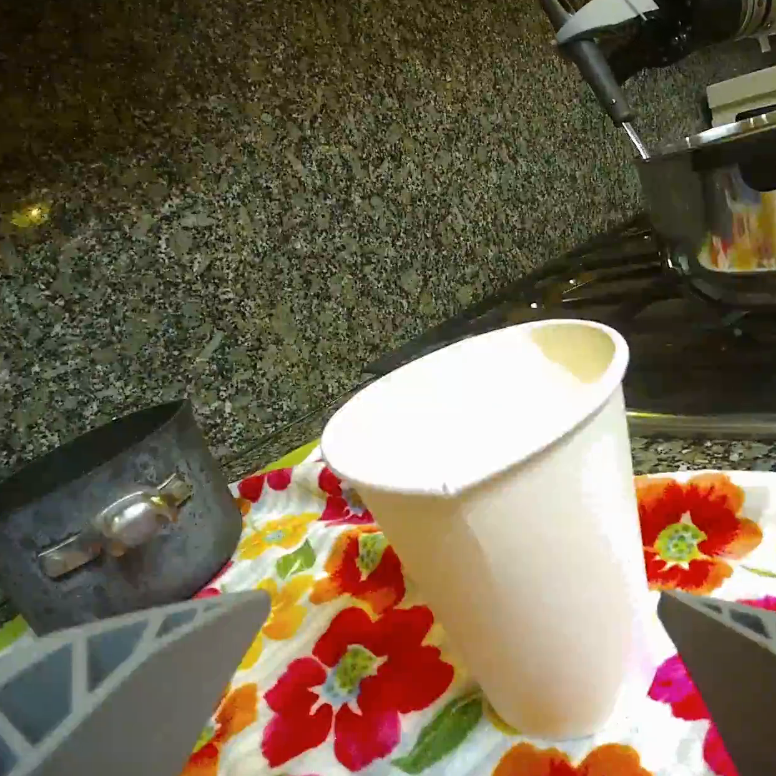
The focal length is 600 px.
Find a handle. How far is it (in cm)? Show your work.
Position in the image: (142, 512)
Opposite edges: (42, 572), (192, 485)
Size in the image = √((192 - 42)² + (572 - 485)²) = 173 px
Actual size ≈ 8.9 cm
Distance = focal length · actual size / size in the image = 600 · 8.9 / 173 = 30.9 cm
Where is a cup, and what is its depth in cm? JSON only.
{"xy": [520, 585], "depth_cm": 14.6}
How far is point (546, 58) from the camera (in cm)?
84.7
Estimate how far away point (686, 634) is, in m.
0.102
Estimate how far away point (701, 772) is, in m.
0.154
